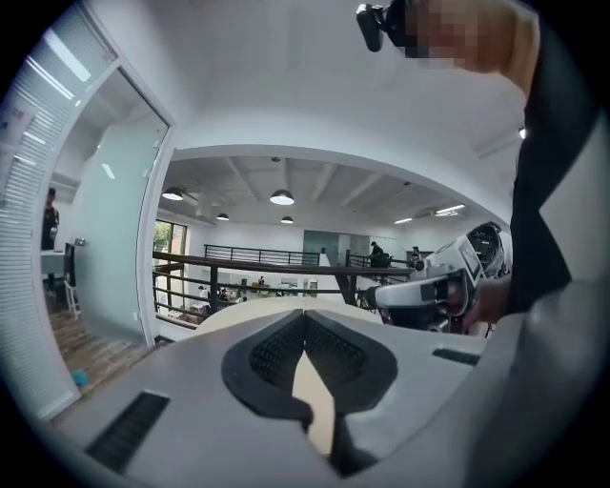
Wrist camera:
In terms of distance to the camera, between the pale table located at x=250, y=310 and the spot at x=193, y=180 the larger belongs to the spot at x=193, y=180.
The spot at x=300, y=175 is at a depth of 4.56 m.
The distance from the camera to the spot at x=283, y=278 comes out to 6.92 m.
